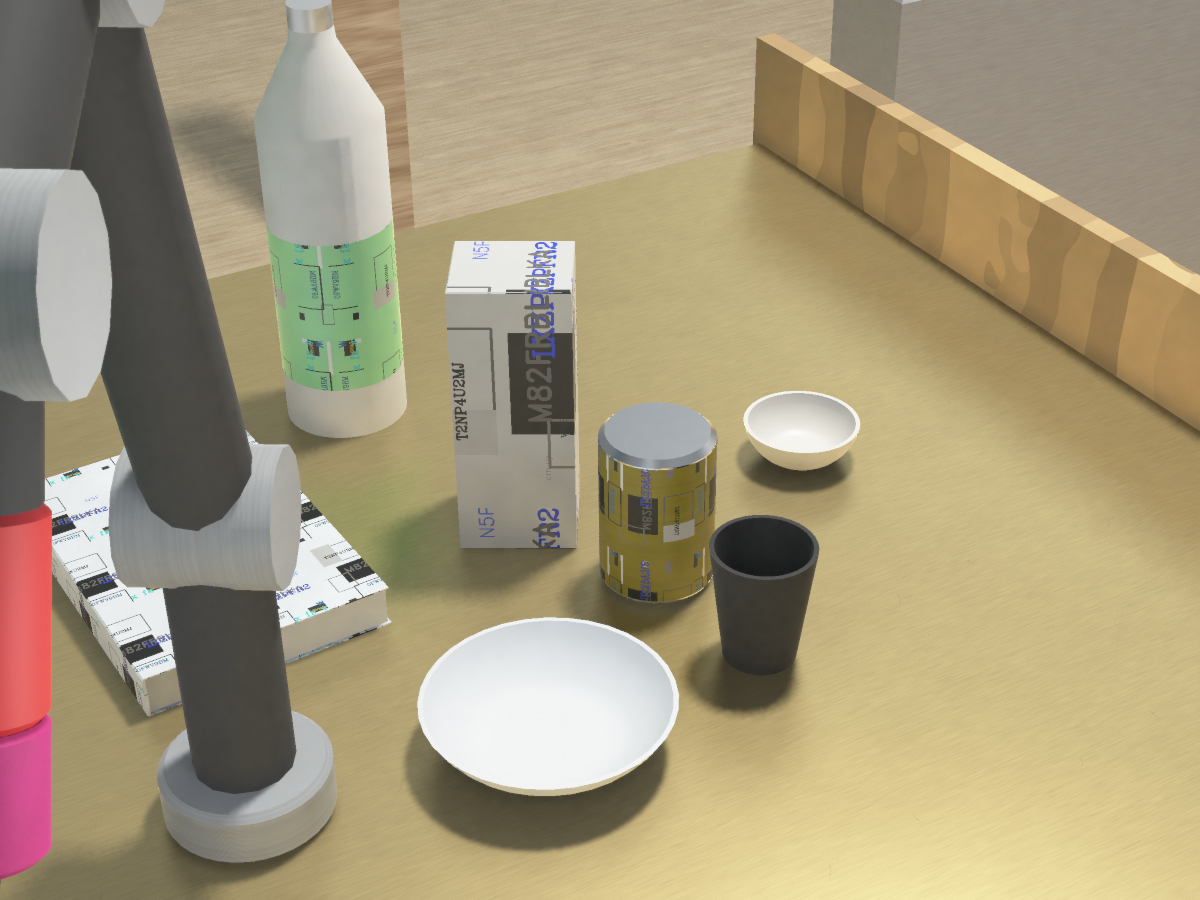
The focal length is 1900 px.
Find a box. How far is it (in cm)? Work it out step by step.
Position in the image: (514, 392)
Edges: (509, 241), (515, 547)
Size in the image = sqrt((515 - 509)**2 + (547 - 241)**2) = 306 px
True size ~ 20.3 cm
Depth = focal length * true size / size in the image = 1900 * 20.3 / 306 = 126.0 cm
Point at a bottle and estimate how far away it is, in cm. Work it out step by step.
Position in the image: (330, 233)
Edges: (266, 223), (391, 213)
Size in the image = sqrt((391 - 266)**2 + (223 - 213)**2) = 125 px
True size ~ 8.6 cm
Depth = focal length * true size / size in the image = 1900 * 8.6 / 125 = 130.7 cm
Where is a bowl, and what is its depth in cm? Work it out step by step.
Position in the image: (801, 428)
Edges: (746, 430), (858, 430)
Size in the image = 858 - 746 = 112 px
True size ~ 7.9 cm
Depth = focal length * true size / size in the image = 1900 * 7.9 / 112 = 134.0 cm
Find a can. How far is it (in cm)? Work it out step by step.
Position in the image: (656, 501)
Edges: (657, 402), (657, 603)
Size in the image = 603 - 402 = 201 px
True size ~ 12.7 cm
Depth = focal length * true size / size in the image = 1900 * 12.7 / 201 = 120.0 cm
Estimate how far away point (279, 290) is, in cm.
133.1
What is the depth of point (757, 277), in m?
1.58
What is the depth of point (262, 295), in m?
1.56
